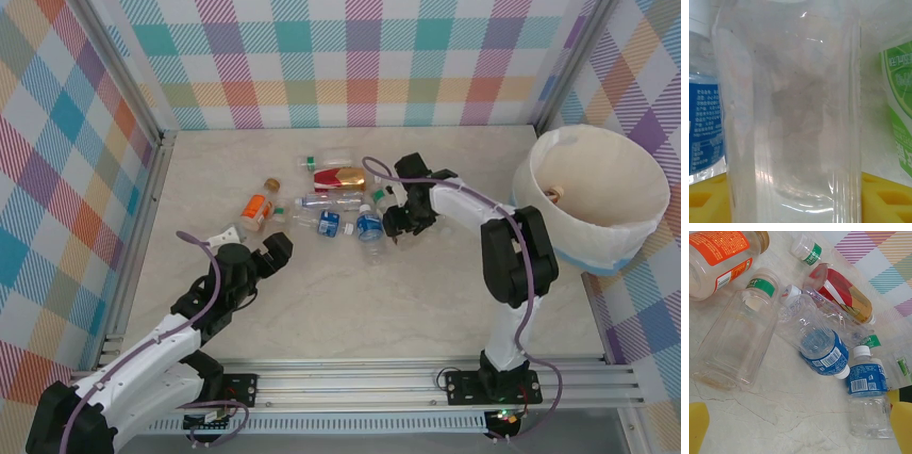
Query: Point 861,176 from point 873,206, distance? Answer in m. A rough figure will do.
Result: 0.02 metres
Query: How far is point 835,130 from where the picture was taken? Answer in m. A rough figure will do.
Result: 0.13 metres
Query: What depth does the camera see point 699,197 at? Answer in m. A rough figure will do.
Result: 0.07 metres
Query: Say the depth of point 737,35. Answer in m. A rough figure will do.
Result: 0.12 metres
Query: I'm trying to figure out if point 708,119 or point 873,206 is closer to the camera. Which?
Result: Point 873,206
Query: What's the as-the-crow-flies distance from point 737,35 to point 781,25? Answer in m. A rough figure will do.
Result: 0.03 metres
